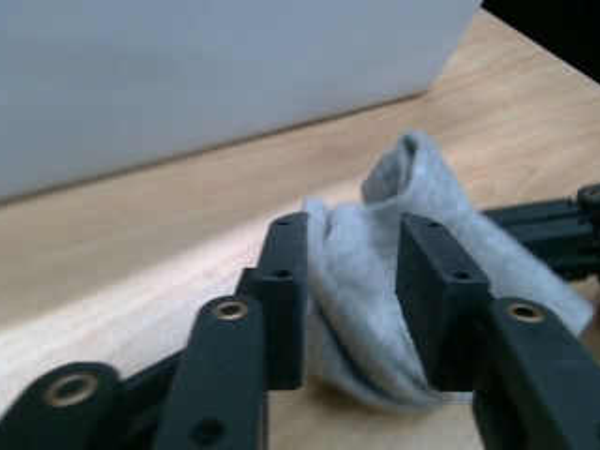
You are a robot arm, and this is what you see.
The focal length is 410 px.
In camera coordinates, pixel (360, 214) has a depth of 11.6 cm.
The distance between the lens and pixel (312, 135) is 20.6 cm.
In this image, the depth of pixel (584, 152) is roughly 27.5 cm.
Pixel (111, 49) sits 11.8 cm from the camera.
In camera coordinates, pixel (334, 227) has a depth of 11.2 cm.
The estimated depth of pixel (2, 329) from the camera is 11.3 cm.
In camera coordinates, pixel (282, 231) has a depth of 9.3 cm.
